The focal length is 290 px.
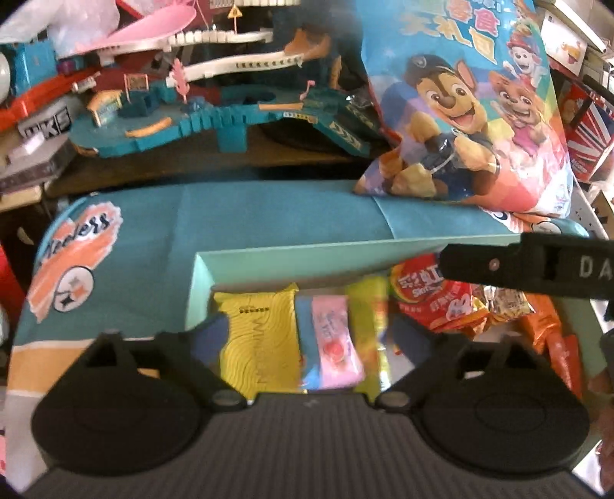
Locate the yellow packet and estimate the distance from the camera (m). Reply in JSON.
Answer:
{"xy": [256, 338], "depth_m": 0.197}

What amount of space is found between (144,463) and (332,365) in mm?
170

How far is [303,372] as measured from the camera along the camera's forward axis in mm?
186

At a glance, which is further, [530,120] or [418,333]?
[530,120]

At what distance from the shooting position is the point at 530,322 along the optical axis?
21.2 centimetres

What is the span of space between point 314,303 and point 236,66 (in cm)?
36.0

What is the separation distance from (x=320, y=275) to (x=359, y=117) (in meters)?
0.275

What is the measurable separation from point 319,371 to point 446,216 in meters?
0.250

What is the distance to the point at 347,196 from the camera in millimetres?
336

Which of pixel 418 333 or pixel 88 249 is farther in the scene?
pixel 88 249

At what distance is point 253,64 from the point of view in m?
0.355

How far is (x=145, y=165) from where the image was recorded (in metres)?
0.347

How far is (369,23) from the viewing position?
0.317 metres

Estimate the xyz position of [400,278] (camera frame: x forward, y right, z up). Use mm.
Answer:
(234, 77, -28)

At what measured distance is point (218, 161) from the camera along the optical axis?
356 mm

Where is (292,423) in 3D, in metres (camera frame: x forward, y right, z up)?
(0.053, -0.004, -0.038)

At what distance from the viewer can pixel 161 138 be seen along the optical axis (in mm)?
296

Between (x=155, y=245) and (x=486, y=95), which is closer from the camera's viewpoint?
(x=155, y=245)
